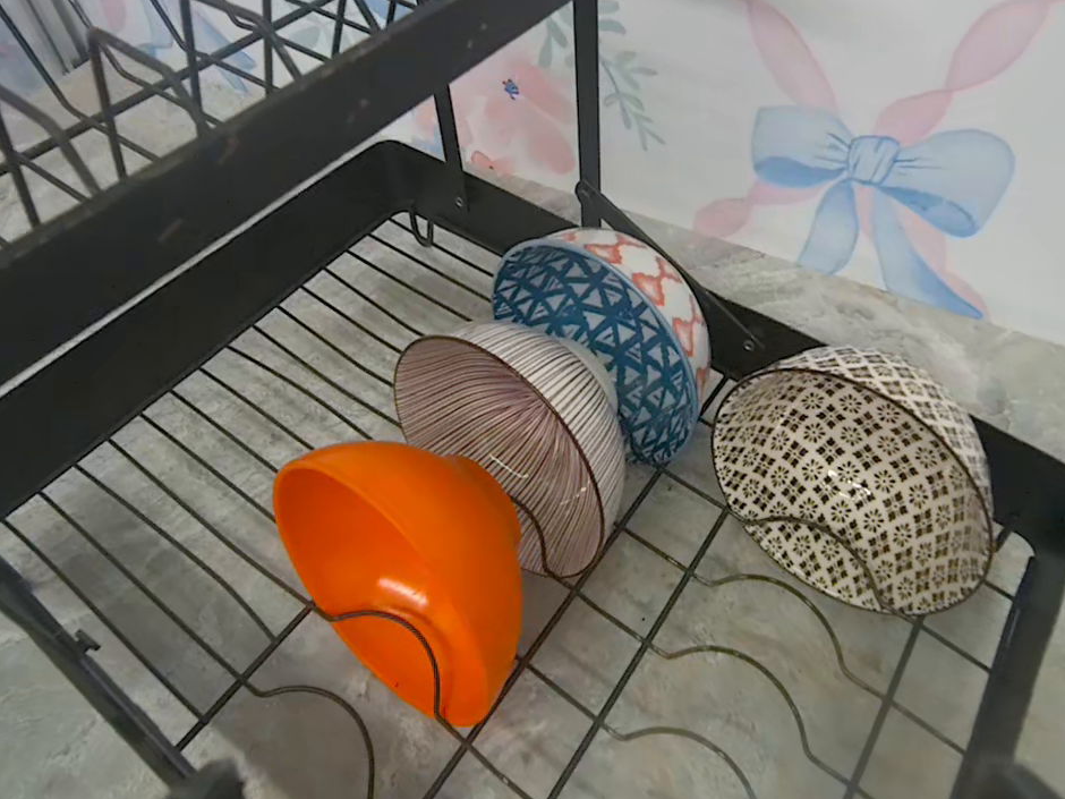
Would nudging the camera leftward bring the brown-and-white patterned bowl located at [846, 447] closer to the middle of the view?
no
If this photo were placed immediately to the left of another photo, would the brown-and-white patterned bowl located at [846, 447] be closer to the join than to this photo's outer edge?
yes
